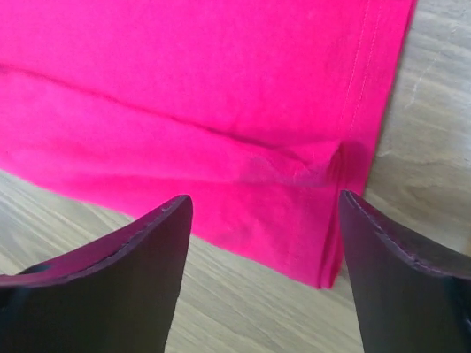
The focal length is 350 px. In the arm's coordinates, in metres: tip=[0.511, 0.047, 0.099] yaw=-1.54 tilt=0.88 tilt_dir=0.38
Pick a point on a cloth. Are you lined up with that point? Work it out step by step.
Cloth: at (216, 71)
Where the gripper would land if lowered straight down: (300, 183)
Offset right in the image ≈ -0.059 m
Offset up in the image ≈ 0.067 m
Image right, in the arm's axes = (cos(yaw), sin(yaw)) = (cos(-1.54), sin(-1.54)) = (0.031, -1.000)
Image up, in the arm's axes = (-sin(yaw), cos(yaw)) = (1.000, 0.031)
Move = offset right * image right + offset up * image up = -0.059 * (0.031, -1.000) + 0.067 * (1.000, 0.031) = (0.065, 0.061) m
New position = tip + move = (0.511, 0.047) + (0.065, 0.061) = (0.576, 0.108) m
Distance to move = sqrt(0.065^2 + 0.061^2) = 0.089 m
Lined up (within 0.02 m)? 0.089 >= 0.02, so no
